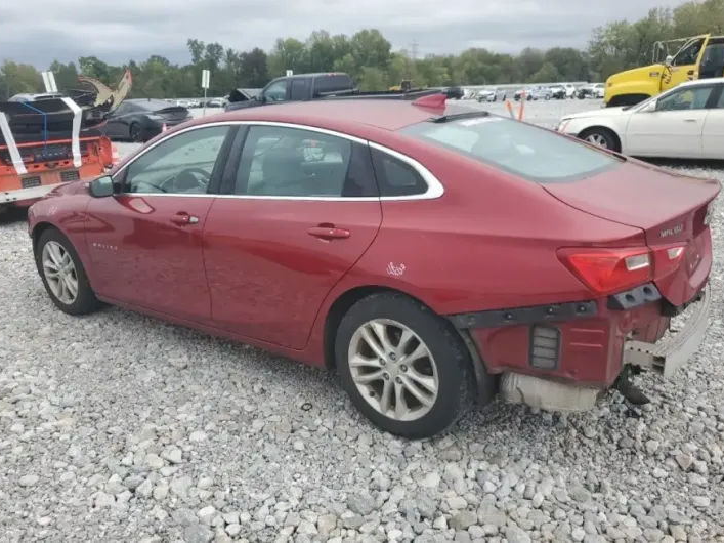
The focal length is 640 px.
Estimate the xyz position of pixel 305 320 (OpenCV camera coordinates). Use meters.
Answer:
(-0.29, 0.25, 3.32)

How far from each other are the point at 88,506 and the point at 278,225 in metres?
1.55

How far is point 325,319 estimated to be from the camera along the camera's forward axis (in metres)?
3.24

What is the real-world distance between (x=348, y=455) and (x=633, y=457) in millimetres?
1320

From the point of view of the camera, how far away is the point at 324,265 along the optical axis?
3.13 metres

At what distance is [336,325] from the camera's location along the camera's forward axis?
3.29 meters

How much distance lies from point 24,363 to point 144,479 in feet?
5.87

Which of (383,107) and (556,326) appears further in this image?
(383,107)

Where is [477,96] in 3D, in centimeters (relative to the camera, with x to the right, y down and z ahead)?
(1218, -1837, 6794)

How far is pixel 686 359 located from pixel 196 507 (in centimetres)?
223

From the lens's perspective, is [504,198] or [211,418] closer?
[504,198]

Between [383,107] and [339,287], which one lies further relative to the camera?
[383,107]

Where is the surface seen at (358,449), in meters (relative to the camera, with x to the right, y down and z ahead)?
(-0.01, 0.86, 3.12)

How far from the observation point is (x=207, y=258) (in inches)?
144

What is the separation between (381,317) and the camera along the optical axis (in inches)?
118

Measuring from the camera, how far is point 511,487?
283 cm

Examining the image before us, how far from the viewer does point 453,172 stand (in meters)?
2.85

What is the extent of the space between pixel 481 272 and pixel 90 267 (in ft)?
10.1

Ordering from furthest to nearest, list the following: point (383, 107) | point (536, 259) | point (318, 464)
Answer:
point (383, 107) → point (318, 464) → point (536, 259)

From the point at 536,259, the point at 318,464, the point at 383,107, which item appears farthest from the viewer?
the point at 383,107

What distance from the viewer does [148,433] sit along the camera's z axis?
3.30 meters

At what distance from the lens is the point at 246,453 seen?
3.12 meters

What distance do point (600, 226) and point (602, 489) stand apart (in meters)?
1.14
